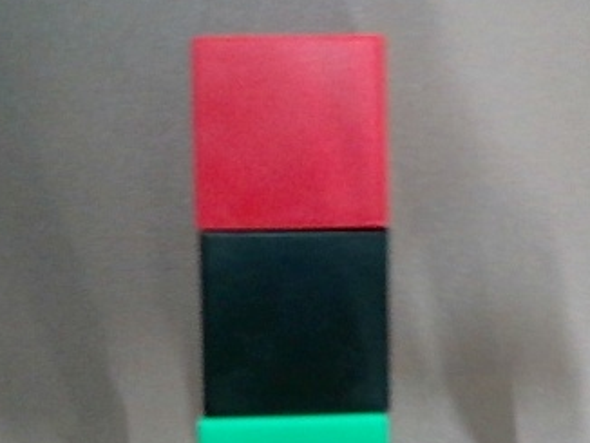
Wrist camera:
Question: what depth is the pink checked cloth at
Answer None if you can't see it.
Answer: None

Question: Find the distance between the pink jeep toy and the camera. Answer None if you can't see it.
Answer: None

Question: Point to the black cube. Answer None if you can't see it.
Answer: x=295, y=322

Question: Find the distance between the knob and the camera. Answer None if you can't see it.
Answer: None

